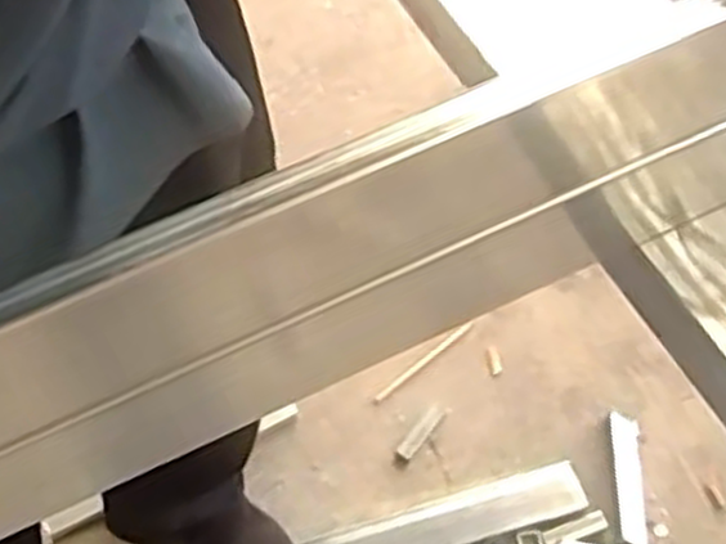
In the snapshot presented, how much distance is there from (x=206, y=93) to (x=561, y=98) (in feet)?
0.96

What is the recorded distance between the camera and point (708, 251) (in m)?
0.64

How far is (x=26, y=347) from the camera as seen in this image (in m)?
1.41

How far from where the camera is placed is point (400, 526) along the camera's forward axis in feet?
4.20

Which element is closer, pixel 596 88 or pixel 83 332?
pixel 596 88

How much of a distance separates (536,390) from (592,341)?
0.10 m

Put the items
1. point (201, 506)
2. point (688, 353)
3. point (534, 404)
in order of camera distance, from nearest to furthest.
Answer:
point (688, 353)
point (201, 506)
point (534, 404)

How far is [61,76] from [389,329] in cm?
100.1

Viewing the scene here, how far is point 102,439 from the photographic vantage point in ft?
4.56

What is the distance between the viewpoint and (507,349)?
4.602 feet

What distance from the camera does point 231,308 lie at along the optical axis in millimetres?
1428

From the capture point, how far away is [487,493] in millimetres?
1303

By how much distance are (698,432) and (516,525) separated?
26.5 centimetres

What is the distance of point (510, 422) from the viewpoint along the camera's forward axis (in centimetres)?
135.6

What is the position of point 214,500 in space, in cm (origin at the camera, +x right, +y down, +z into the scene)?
(-16.2, 25.0, 107.7)

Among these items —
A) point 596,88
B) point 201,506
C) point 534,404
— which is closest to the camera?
point 596,88

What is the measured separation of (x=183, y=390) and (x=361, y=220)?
35.3 centimetres

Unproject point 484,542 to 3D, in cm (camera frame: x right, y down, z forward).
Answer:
(15.2, 34.1, 127.0)

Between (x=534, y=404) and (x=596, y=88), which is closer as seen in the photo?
(x=596, y=88)

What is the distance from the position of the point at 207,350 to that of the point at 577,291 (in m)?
0.52

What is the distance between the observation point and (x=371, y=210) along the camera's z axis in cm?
144.6

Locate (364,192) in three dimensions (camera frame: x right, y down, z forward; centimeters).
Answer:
(0.2, -11.5, 145.2)

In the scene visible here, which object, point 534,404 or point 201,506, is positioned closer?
point 201,506
